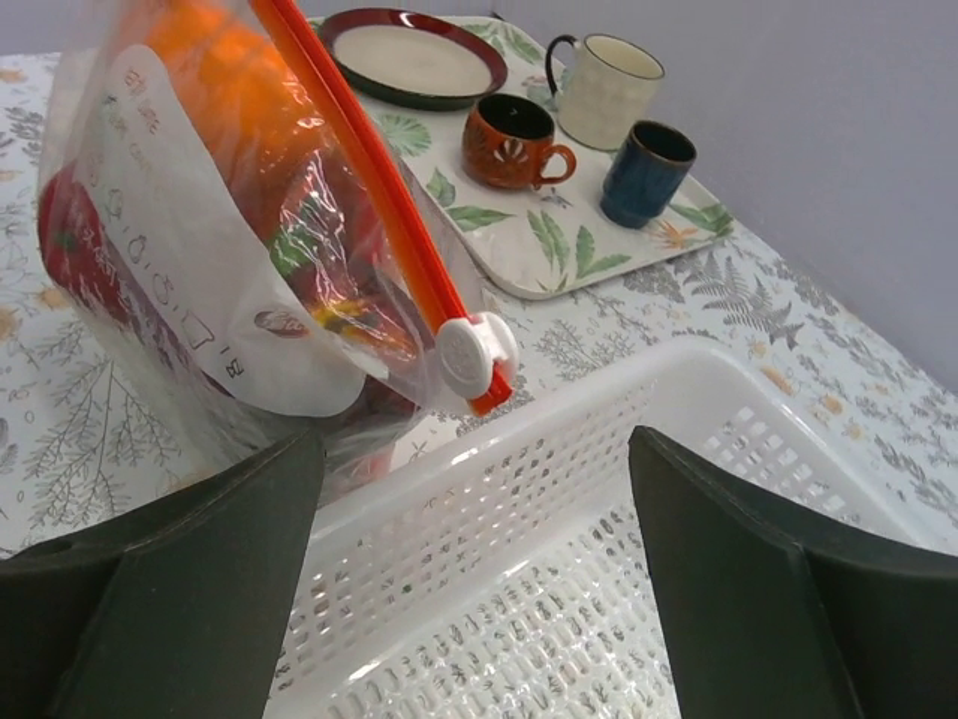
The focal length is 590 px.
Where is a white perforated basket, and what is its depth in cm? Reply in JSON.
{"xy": [473, 584], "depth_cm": 31.8}
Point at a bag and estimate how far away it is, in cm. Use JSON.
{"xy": [234, 231], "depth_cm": 15.7}
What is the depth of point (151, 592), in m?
0.072
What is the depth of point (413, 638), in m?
0.294
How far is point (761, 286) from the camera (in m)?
0.568
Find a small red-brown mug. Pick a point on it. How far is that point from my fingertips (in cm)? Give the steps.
Where the fingertips would meet: at (474, 442), depth ≈ 14.9 cm
Small red-brown mug: at (511, 149), depth ≈ 49.7 cm
Forward = object depth - fingertip depth = 49.7 - 14.9 = 34.8 cm
Right of the fingertips ≈ 2.8 cm
Down from the fingertips ≈ -20.3 cm
Total distance = sqrt(forward^2 + right^2 + down^2) = sqrt(34.8^2 + 2.8^2 + (-20.3)^2) = 40.4 cm
